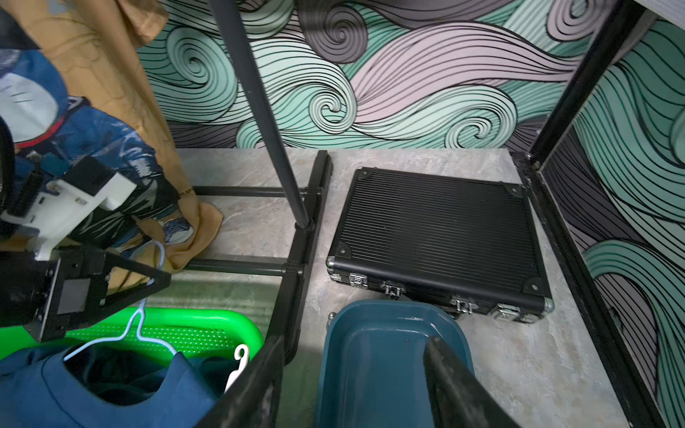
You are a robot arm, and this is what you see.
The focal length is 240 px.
The gripper stays where it is. In which sideways direction in the picture should the black ribbed case at (437,238) be moved to line up with it?
Answer: left
In image coordinates, must the teal tray at (370,370) move up or down to reach the black ribbed case at (437,238)?
Answer: up
Which lateral direction should the end effector move to get clear of the teal tray at (370,370)?
Answer: left
